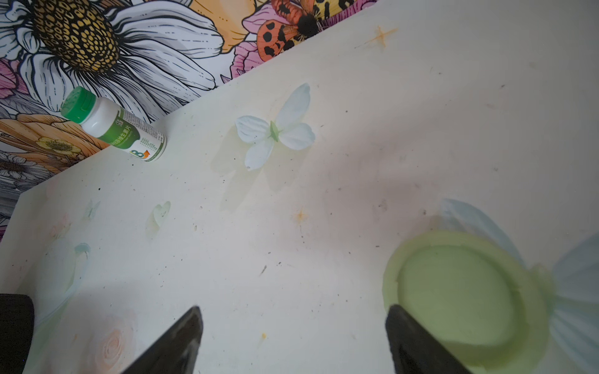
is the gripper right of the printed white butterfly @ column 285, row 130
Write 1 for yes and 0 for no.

1

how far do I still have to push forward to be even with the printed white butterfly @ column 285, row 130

18.4 cm

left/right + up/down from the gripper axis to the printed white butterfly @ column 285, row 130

left: 1.2 cm; up: 4.3 cm

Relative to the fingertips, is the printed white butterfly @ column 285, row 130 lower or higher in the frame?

higher

